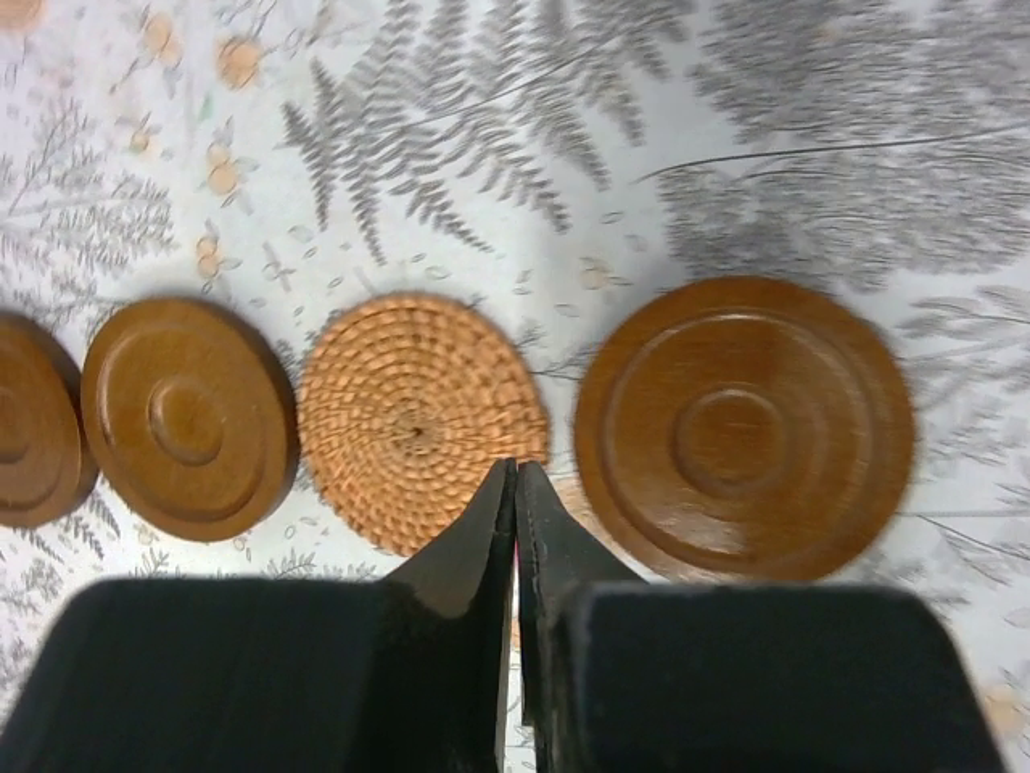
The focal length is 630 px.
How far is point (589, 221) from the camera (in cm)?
21.6
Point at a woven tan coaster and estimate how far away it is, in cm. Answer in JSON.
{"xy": [416, 395], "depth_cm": 24.3}
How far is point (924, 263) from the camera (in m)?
0.191
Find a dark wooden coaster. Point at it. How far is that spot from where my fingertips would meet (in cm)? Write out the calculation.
Where the fingertips would meet: at (517, 472), depth ≈ 14.9 cm
Dark wooden coaster: at (745, 425), depth ≈ 20.8 cm
Ahead = object depth − fingertip depth = 20.8 − 14.9 = 5.9 cm
Right of the fingertips ≈ 7.5 cm
Down from the fingertips ≈ -0.8 cm
Total distance = √(ahead² + right² + down²) = √(5.9² + 7.5² + (-0.8)²) = 9.6 cm
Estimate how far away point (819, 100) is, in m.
0.190
